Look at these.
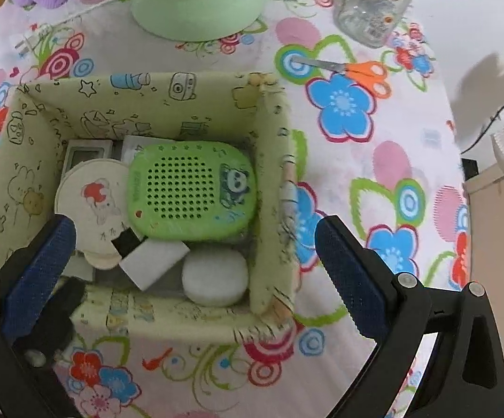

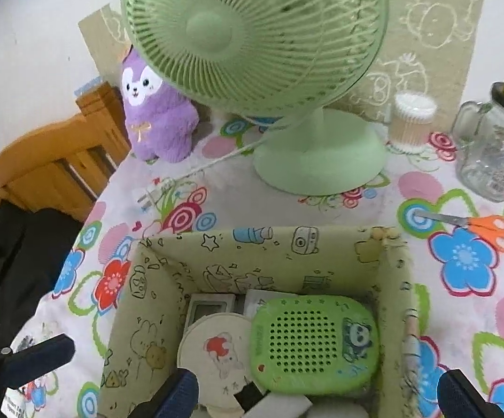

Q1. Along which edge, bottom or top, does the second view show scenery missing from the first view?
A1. Top

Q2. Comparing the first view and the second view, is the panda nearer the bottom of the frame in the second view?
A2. Yes

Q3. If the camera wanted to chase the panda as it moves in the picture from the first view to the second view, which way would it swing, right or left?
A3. Right

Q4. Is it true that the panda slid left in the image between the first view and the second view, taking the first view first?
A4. No

